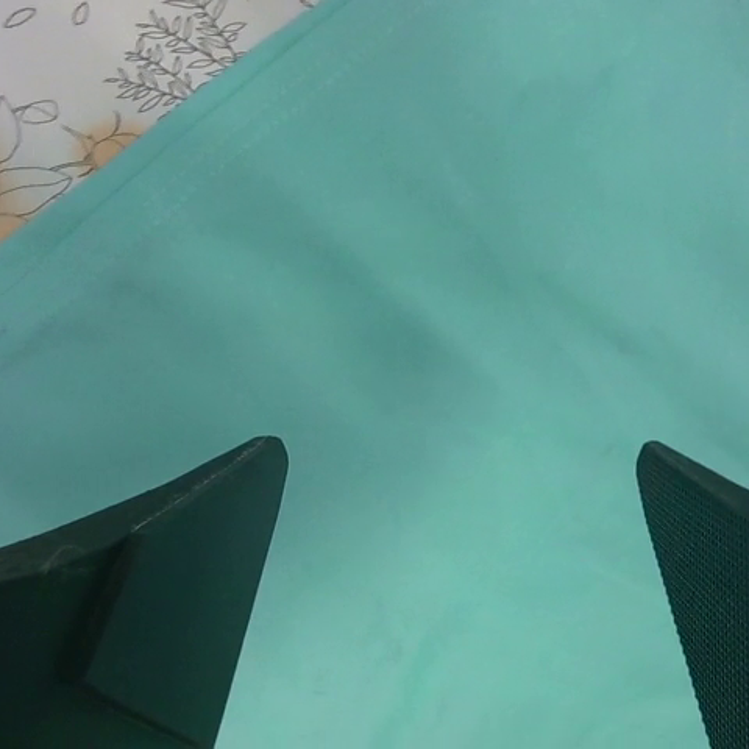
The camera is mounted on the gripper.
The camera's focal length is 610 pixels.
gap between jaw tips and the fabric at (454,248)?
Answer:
8.8 cm
